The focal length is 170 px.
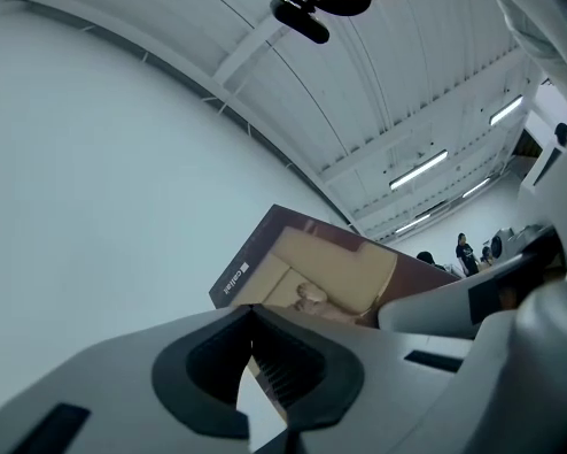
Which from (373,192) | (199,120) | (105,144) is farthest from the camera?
(373,192)

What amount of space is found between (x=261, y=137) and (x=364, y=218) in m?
3.884

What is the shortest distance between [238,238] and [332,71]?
71.93 inches

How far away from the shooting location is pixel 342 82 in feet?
4.852

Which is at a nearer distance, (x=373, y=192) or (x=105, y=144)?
(x=105, y=144)

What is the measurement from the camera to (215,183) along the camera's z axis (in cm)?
83.0

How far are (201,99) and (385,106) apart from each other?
7.043 ft

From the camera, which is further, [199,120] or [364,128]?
[364,128]

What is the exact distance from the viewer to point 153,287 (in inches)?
15.14

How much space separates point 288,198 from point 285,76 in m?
1.170

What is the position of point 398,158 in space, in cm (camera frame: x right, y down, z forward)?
(209.6, -118.5, 278.8)

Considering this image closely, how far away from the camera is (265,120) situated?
1.654 m

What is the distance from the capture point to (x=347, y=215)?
149.52 inches

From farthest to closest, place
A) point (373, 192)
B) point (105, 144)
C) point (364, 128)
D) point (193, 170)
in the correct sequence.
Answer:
point (373, 192) > point (364, 128) > point (193, 170) > point (105, 144)

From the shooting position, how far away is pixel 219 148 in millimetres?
1017

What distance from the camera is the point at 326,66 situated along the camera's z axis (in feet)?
4.276

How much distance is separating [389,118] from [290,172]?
158.5cm

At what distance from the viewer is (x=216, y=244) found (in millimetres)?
668

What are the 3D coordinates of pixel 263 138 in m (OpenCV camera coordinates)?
(-0.197, -0.976, 1.768)

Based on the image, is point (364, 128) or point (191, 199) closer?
point (191, 199)

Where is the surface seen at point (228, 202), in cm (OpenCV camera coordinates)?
(-28.2, -12.6, 86.4)

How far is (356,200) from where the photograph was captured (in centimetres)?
375.3

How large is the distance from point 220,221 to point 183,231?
218mm
